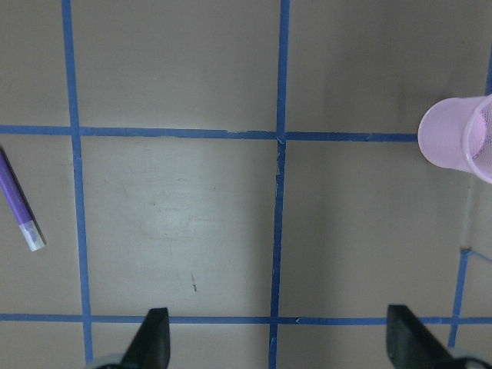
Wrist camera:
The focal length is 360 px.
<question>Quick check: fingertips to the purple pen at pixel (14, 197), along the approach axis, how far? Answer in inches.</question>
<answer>The fingertips would draw even with the purple pen at pixel (14, 197) after a forward move of 10.2 in.</answer>
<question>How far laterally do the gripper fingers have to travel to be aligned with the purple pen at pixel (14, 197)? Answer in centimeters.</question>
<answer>Measured left/right from the fingertips, the purple pen at pixel (14, 197) sits 29.0 cm left.</answer>
